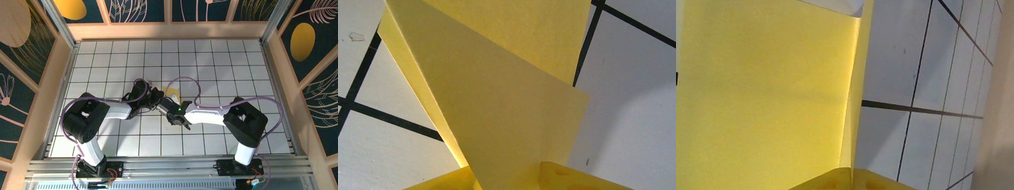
Q: Would a 0.02 meters advance of the TCP along its approach vector fall short of the paper located at (762,114)?
[A] No
[B] Yes
A: B
Q: For a straight-on approach to the paper located at (762,114), what lateral and vertical repositioning does the gripper need first?
[A] 0.032 meters to the left; 0.000 meters up
[B] 0.032 meters to the right; 0.000 meters up
A: A
